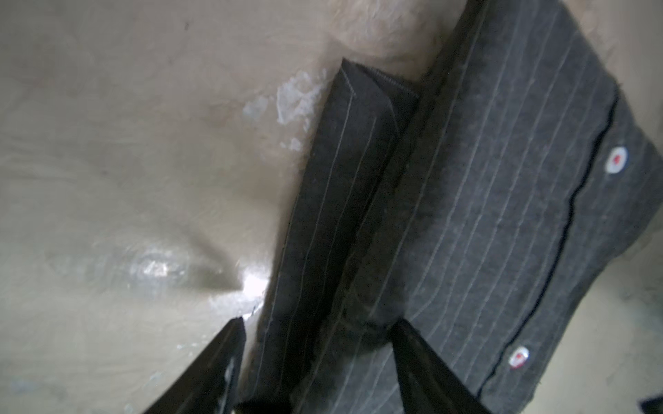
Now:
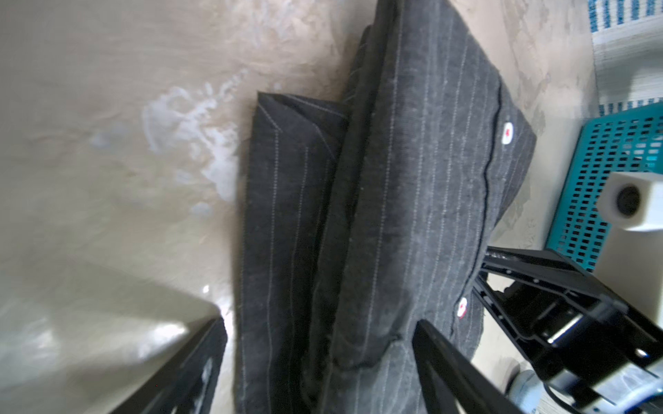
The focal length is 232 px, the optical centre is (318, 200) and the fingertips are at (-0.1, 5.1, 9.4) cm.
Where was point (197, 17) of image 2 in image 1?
[325, 14]
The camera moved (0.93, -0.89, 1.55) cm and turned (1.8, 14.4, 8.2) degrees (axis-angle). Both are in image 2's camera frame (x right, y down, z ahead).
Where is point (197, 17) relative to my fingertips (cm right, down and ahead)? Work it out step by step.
In image 1: (325, 14)
Lens distortion: small
Without the rotation = (325, 14) rotated by (-1.8, -14.4, -8.2) degrees = (240, 24)
Shift in x = 240 − 197 = 43 px
Pixels from centre = 240 − 318 = -78 px
Depth = (focal length × move right − pixels from centre × move ahead) / shift = (232 × 0.93 − (-78) × 1.55) / 43 = (215.76 − (-120.9)) / 43 = 336.66 / 43 = 7.8 cm
Right of the camera ≈ -4.1 cm
Down from the camera ≈ -5.8 cm
From the fingertips = (right, down, depth) − fingertips = (-4.1, -5.8, 7.8) − (-0.1, 5.1, 9.4) = (-4.0, -10.9, -1.6) cm
Would the fingertips close on that exact spot? no
